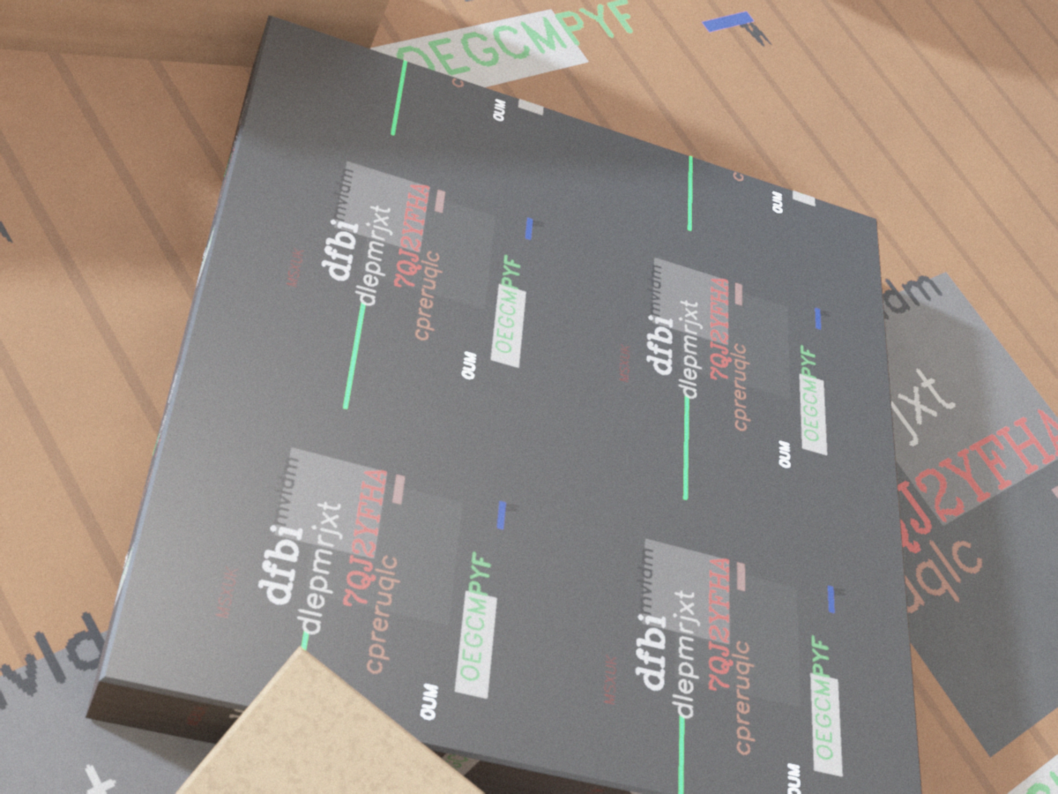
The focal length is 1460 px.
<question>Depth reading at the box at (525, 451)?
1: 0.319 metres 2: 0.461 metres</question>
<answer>1</answer>
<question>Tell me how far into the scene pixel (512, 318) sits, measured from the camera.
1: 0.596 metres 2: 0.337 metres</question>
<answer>2</answer>
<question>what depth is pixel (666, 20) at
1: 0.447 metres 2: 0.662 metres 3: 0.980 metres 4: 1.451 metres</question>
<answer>1</answer>
